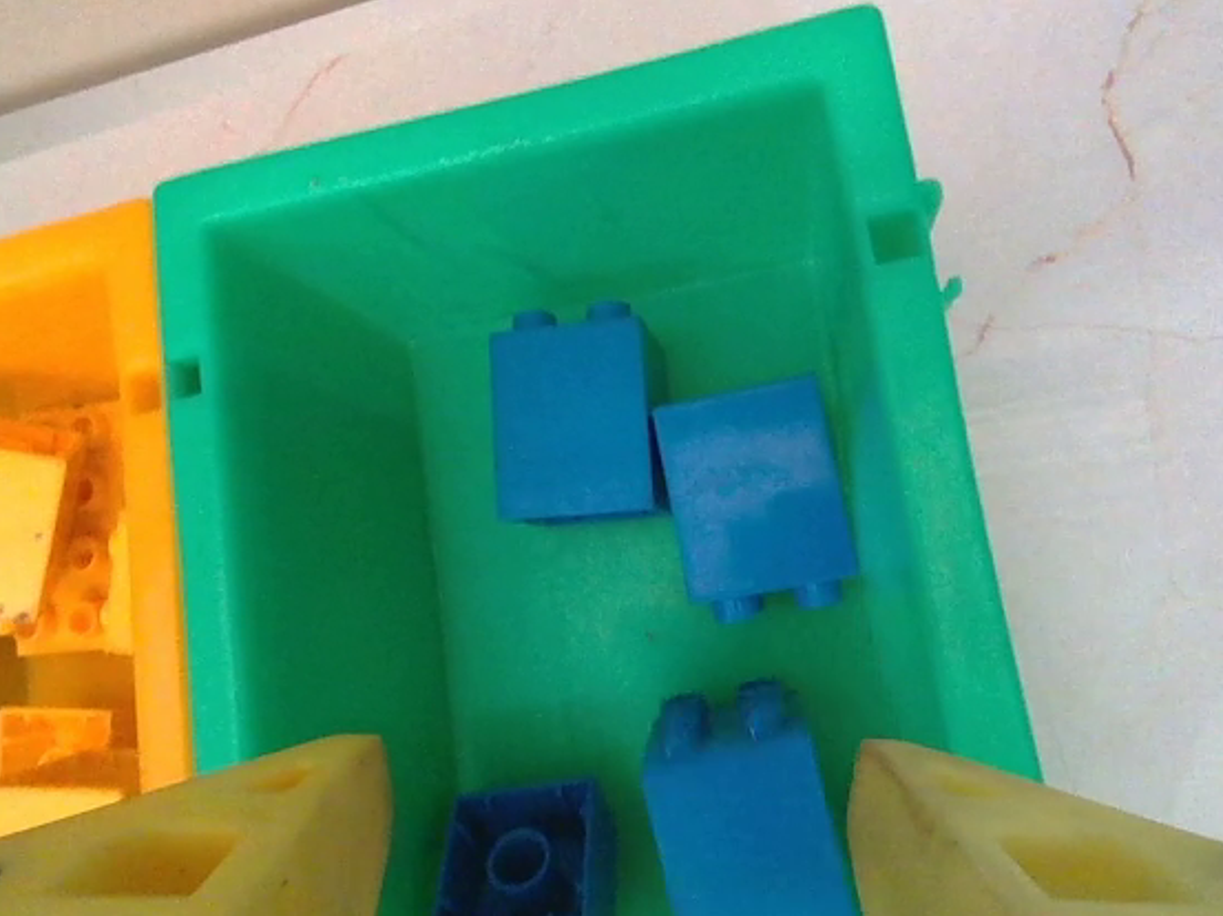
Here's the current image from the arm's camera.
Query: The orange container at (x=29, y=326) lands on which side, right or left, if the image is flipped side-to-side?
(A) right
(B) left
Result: A
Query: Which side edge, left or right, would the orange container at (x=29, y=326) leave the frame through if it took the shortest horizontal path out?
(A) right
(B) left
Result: B
